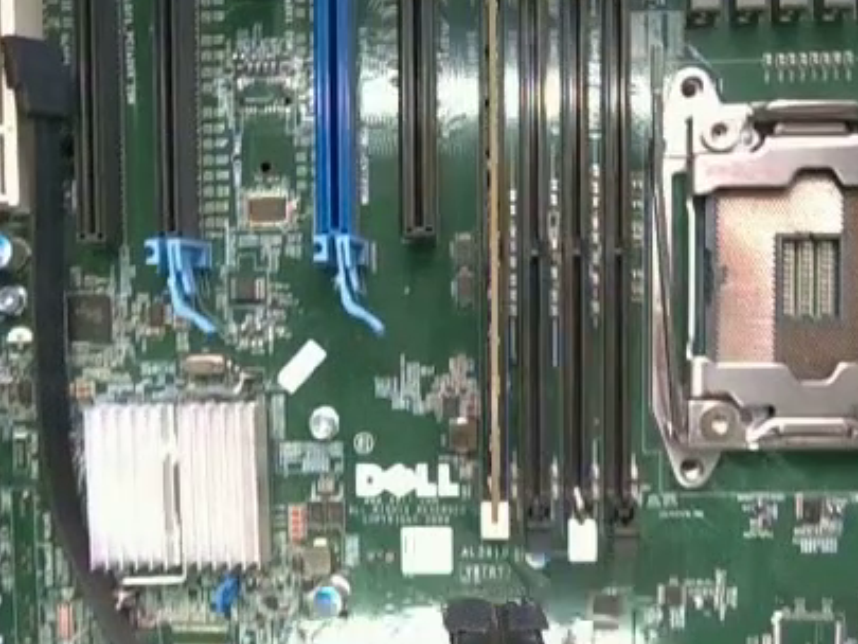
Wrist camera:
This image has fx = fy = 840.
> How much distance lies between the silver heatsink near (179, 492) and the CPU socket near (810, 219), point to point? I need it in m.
About 0.171 m
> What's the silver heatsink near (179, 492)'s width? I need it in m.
About 0.045 m
